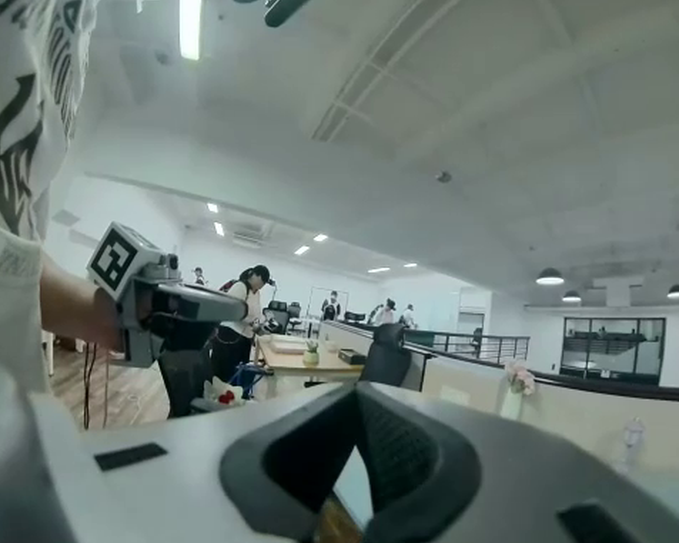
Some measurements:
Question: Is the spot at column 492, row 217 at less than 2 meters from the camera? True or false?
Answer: false

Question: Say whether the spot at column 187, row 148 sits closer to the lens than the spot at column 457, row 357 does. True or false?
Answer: false

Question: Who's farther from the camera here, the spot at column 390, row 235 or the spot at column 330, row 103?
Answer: the spot at column 390, row 235

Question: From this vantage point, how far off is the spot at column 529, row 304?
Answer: 5.39 meters

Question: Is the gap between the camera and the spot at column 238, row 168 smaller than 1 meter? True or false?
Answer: false

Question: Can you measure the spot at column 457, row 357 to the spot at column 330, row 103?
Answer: 2.72 meters

